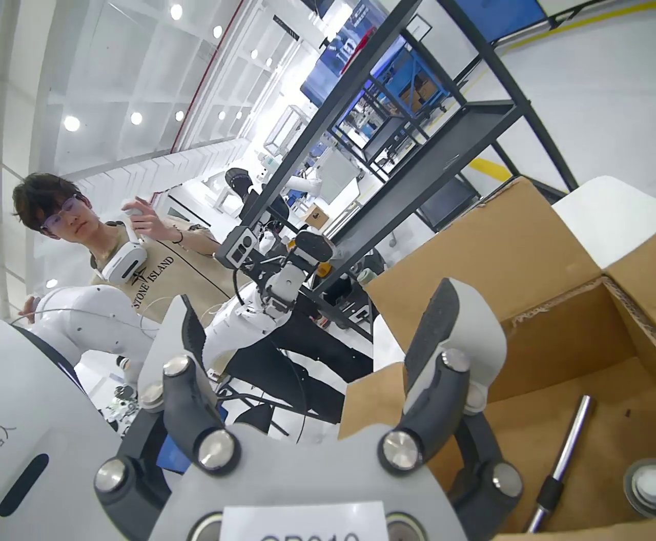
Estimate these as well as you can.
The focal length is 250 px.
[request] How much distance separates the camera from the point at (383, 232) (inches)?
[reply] 27.5 inches
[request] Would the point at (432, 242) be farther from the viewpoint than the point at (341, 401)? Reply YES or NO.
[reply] NO
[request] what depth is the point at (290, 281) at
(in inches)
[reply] 14.7 inches
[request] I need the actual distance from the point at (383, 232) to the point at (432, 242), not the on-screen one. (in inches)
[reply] 16.1 inches
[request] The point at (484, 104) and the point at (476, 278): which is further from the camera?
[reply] the point at (484, 104)
